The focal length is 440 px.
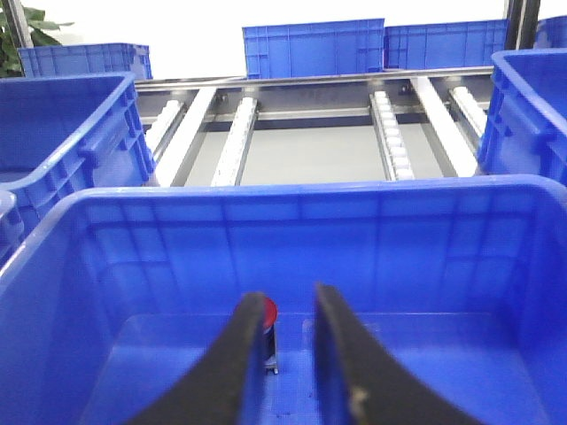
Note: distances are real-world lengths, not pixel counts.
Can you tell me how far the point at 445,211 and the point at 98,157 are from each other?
1.307 ft

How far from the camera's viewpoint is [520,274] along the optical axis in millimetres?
404

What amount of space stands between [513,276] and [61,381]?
41.0 centimetres

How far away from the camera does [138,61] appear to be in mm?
1859

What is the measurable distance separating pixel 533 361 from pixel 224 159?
562mm

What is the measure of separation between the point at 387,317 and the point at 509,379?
0.12 m

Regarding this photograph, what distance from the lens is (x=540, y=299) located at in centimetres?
37.4

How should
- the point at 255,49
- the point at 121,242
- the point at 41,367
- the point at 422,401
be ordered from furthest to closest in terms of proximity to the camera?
the point at 255,49, the point at 121,242, the point at 41,367, the point at 422,401

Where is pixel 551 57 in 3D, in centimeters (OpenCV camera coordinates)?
(38.8, -20.7, 63.0)

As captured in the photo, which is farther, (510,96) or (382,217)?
(510,96)

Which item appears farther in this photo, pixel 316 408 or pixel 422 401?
pixel 316 408

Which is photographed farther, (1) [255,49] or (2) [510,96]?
(1) [255,49]

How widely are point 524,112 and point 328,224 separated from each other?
0.30 metres

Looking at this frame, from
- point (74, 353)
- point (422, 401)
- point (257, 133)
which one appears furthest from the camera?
point (257, 133)

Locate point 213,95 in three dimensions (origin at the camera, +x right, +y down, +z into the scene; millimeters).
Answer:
(-153, -247, 1006)

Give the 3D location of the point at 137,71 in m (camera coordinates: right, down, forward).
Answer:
(-0.599, -0.551, 1.841)

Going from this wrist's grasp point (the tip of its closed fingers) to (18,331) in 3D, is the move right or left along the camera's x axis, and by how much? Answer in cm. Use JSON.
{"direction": "left", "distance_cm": 19.1}

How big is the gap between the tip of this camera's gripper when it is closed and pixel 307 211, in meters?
0.27

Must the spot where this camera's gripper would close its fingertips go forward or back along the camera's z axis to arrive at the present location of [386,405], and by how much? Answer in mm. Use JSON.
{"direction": "back", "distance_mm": 52}

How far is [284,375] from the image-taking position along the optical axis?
41.6 cm

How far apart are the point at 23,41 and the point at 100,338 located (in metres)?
1.87

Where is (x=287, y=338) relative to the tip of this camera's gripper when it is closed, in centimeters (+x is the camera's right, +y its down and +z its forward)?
(0.4, 10.7, 33.0)

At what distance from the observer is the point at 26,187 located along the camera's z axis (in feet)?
1.38

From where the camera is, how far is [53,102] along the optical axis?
2.301ft

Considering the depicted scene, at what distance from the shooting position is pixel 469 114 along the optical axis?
890 millimetres

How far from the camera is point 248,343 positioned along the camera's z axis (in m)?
0.09

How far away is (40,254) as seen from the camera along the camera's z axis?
344 millimetres
